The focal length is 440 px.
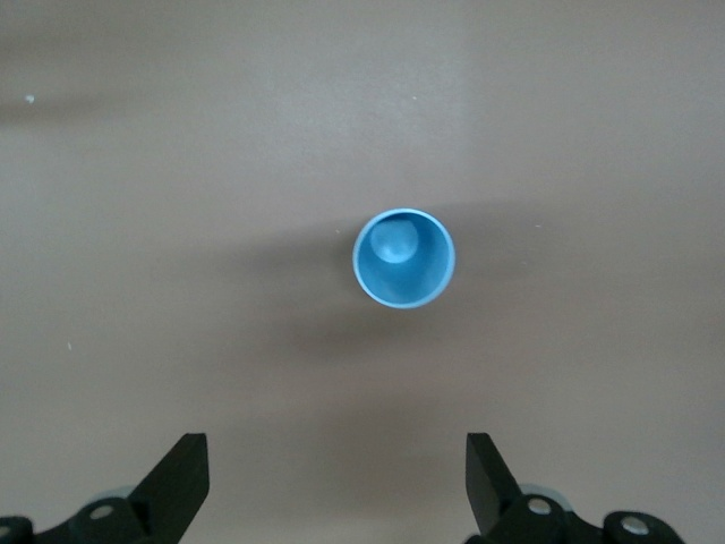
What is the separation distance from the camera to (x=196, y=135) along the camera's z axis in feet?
1.388

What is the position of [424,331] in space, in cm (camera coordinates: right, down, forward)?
(6.3, 5.9, 47.3)

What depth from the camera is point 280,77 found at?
1.352ft

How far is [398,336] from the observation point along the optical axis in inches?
18.63

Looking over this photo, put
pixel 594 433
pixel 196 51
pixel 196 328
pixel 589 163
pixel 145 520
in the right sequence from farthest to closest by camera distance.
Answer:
pixel 594 433
pixel 196 328
pixel 589 163
pixel 196 51
pixel 145 520

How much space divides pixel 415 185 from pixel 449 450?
11.94 inches

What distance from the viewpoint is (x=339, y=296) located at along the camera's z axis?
462 mm

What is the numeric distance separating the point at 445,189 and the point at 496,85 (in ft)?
0.354

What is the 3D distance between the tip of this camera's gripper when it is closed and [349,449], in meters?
0.366

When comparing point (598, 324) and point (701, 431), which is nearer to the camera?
point (598, 324)

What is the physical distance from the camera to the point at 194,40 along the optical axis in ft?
1.325

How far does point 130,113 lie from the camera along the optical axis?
1.371ft

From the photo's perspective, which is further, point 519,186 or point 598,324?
point 598,324

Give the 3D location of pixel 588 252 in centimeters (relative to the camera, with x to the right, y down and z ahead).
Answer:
(23.1, -2.6, 45.4)

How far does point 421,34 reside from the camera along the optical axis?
40.5 cm

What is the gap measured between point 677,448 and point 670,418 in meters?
0.041

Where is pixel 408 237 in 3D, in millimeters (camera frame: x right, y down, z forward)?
(43, -40, 446)

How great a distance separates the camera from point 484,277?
0.460 m

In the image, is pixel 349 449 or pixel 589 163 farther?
pixel 349 449

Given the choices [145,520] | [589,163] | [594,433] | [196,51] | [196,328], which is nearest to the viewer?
[145,520]

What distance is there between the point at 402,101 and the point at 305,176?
11.8 centimetres

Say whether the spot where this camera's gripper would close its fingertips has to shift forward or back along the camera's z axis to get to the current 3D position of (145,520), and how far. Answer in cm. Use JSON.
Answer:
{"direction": "back", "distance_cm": 5.3}

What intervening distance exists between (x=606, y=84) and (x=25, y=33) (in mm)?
545

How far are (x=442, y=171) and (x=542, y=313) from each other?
0.609ft

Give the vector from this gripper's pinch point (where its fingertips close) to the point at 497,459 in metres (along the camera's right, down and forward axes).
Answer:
(0.049, -0.008, -0.035)

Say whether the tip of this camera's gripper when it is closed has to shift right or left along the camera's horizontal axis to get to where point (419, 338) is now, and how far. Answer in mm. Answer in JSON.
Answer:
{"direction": "right", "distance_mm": 68}

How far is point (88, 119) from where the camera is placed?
1.373 feet
